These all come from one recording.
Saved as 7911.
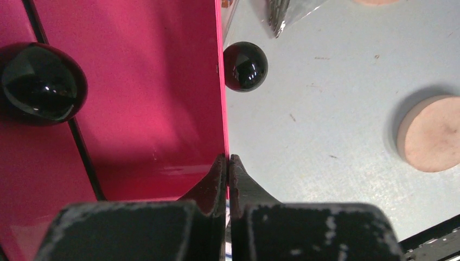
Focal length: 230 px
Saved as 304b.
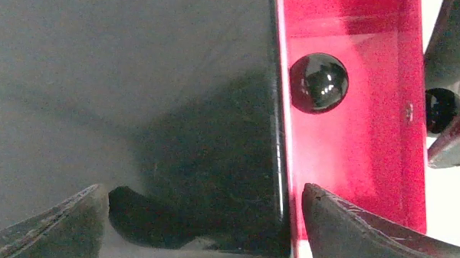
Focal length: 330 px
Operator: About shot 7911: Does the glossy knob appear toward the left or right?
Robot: left
